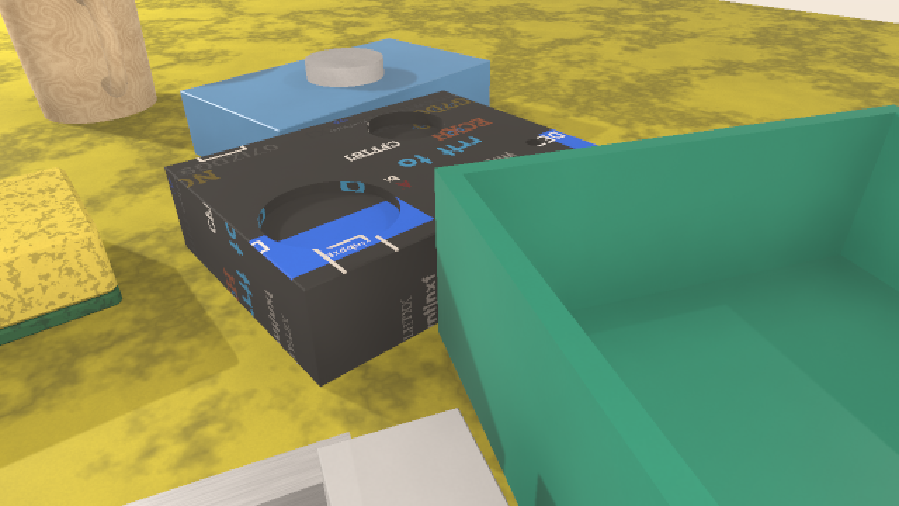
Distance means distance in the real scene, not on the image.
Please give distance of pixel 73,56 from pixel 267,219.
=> 0.26 meters
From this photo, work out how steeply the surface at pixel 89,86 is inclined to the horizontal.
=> 87°
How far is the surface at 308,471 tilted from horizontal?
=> 0°
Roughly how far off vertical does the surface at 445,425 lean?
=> 90°
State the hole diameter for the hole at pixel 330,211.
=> 0.05 meters
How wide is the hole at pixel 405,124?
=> 0.04 meters
